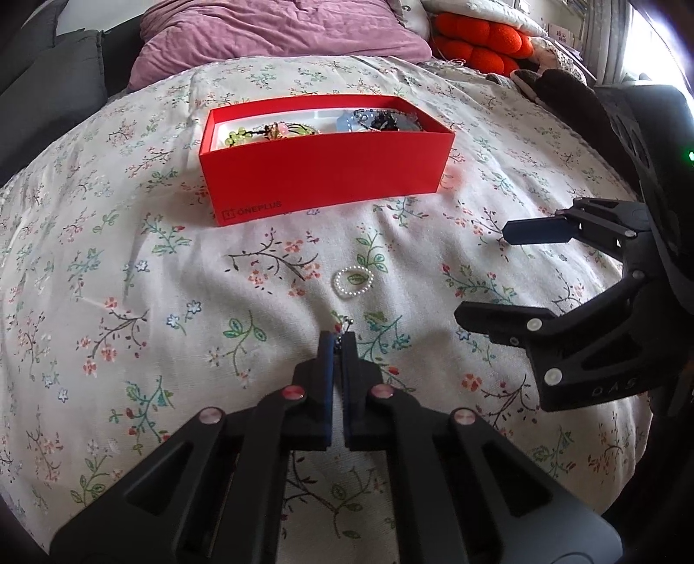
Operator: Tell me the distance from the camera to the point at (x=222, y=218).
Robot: 6.5 inches
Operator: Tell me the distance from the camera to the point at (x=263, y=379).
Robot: 4.4 inches
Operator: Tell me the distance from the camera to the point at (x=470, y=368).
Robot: 4.7 inches
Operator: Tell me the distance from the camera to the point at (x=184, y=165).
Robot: 8.2 inches
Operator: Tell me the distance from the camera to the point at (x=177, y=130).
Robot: 10.0 inches
